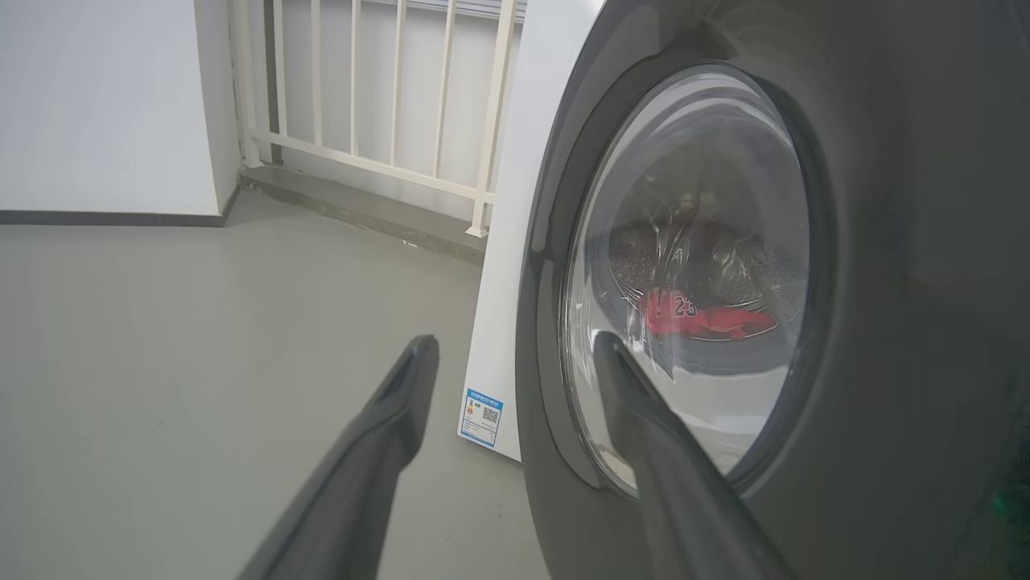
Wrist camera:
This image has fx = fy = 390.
A grasp on the blue sticker at (482, 417) requires a jaw opening of about 7 centimeters.
